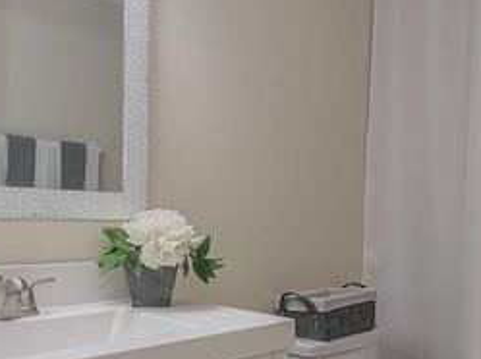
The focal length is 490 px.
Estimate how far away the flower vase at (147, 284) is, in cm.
121.7
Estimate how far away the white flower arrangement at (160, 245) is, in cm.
117.4
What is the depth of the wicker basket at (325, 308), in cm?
157.8
